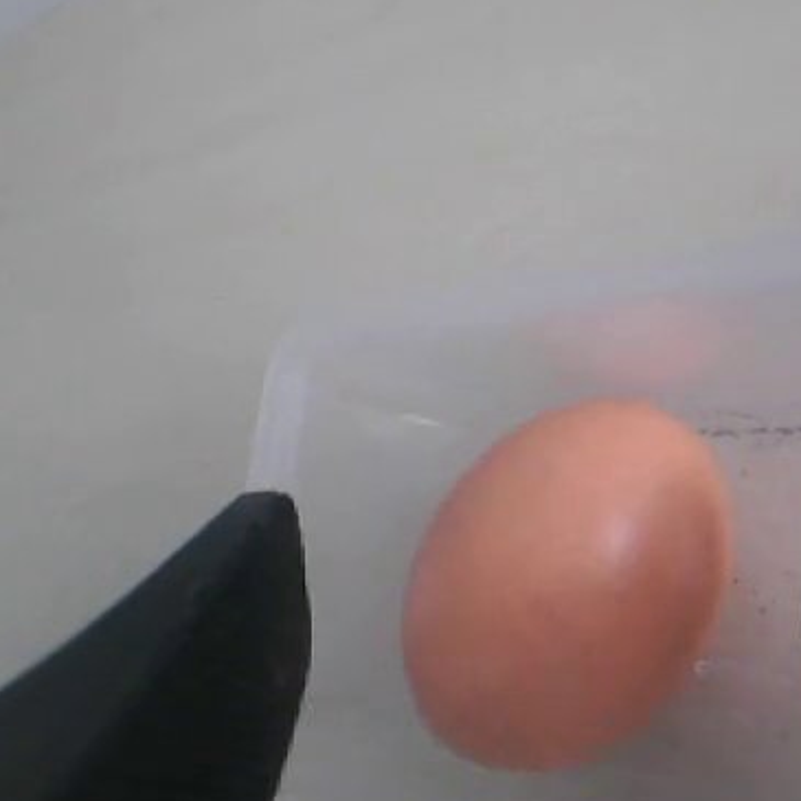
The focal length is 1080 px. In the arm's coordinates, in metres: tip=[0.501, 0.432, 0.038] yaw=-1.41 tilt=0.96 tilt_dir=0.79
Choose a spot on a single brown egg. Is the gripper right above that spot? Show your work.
Single brown egg: at (567, 580)
Going straight down, the gripper lands at: (712, 588)
Offset right in the picture: about -0.015 m
Offset up in the picture: about 0.000 m
Picture right, in the arm's axes = (cos(yaw), sin(yaw)) = (cos(-1.41), sin(-1.41)) = (0.160, -0.987)
Picture up, in the arm's axes = (-sin(yaw), cos(yaw)) = (0.987, 0.160)
Move = offset right * picture right + offset up * picture up = -0.015 * (0.160, -0.987) + 0.000 * (0.987, 0.160) = (-0.002, 0.015) m
New position = tip + move = (0.501, 0.432) + (-0.002, 0.015) = (0.499, 0.447) m
Length of the move = sqrt((-0.002)^2 + 0.015^2) = 0.015 m
Lined up (within 0.02 m)? 0.015 < 0.02, so yes
